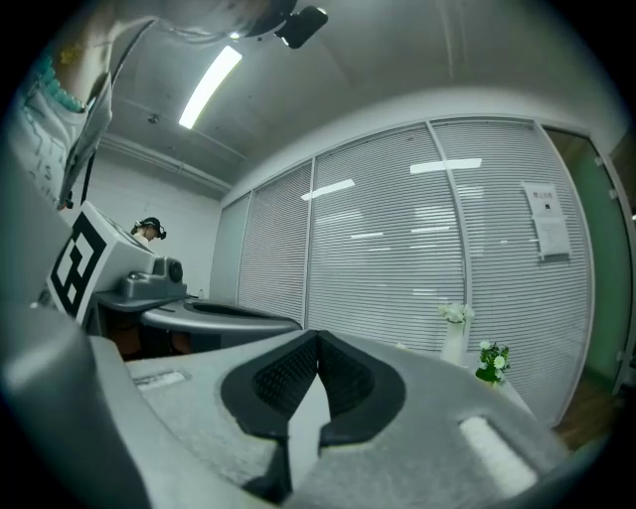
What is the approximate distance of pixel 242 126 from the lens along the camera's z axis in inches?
76.01

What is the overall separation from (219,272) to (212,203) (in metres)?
1.499

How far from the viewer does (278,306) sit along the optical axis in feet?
4.404

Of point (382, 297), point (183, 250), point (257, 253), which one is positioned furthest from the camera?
point (183, 250)

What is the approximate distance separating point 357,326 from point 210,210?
321.3 centimetres

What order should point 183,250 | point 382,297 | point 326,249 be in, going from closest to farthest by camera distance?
point 382,297
point 326,249
point 183,250

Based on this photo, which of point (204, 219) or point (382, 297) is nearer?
point (382, 297)

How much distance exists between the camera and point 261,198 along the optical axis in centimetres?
187.2

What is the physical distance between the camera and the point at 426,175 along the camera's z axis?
2.793 ft

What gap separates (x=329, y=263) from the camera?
3.794ft

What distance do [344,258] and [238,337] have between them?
1047 mm

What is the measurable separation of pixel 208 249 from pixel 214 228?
437mm

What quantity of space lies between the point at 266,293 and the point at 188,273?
184.4 centimetres

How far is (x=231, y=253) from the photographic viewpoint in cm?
206.2

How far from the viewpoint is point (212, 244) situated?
8.226 ft

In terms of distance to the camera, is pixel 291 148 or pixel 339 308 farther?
pixel 291 148

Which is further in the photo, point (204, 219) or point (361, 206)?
point (204, 219)

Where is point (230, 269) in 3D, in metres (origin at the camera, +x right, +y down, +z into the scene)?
(-1.303, 0.220, 1.998)

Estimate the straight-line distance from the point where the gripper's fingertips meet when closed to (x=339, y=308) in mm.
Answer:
1010

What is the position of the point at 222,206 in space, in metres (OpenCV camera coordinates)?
(-1.951, -0.975, 2.629)

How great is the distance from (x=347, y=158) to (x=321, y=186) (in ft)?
1.177

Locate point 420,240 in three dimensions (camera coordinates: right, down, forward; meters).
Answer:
(0.633, -0.092, 0.831)

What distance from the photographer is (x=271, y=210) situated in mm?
1689

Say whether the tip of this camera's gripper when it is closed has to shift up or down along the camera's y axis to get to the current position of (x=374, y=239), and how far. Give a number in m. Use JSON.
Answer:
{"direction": "up", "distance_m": 0.162}

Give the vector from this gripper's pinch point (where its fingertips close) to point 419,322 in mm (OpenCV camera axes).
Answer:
(605, 351, 645)

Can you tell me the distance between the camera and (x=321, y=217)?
127.7 cm

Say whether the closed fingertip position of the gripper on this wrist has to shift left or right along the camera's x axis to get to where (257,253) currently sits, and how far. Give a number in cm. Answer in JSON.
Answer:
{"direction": "left", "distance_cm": 70.5}
